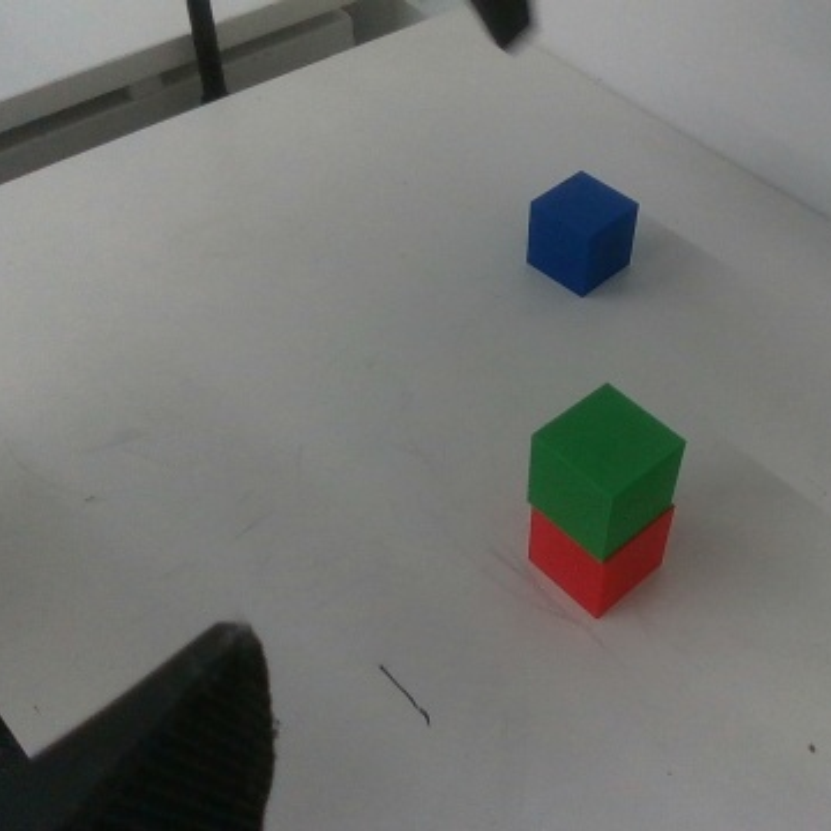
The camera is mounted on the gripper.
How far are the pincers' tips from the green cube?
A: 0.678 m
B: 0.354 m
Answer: B
